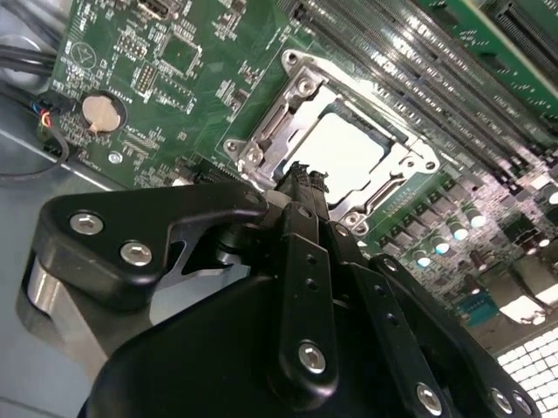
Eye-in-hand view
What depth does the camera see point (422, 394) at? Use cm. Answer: 6.4 centimetres, roughly.
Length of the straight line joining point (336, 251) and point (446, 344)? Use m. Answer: Somewhere around 0.040 metres.
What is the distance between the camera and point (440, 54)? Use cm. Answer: About 15.5 centimetres.
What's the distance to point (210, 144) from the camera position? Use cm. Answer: Approximately 19.1 centimetres.
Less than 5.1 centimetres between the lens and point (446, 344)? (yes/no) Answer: no
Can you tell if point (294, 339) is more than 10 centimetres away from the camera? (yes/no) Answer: no
